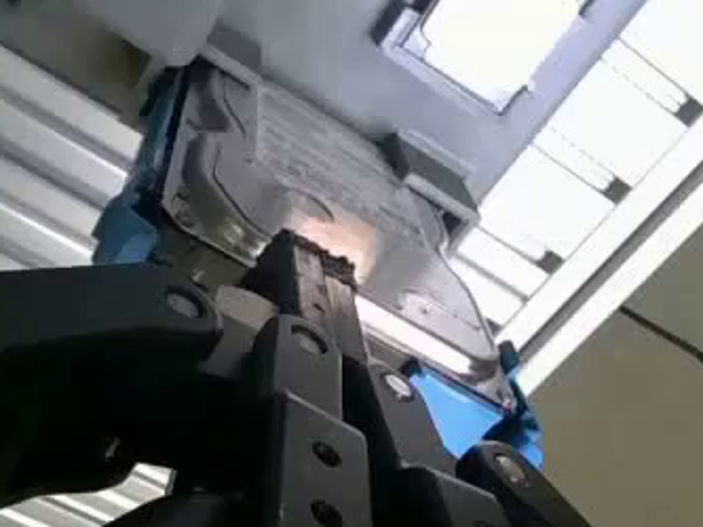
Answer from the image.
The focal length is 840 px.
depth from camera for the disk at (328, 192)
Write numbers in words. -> two hundred thirty millimetres
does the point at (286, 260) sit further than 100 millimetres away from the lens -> yes
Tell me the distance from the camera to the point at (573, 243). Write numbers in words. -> three hundred sixty-two millimetres
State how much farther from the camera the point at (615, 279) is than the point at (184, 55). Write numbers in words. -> two hundred three millimetres
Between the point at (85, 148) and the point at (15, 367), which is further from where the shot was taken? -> the point at (85, 148)
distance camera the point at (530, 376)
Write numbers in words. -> three hundred ninety-three millimetres
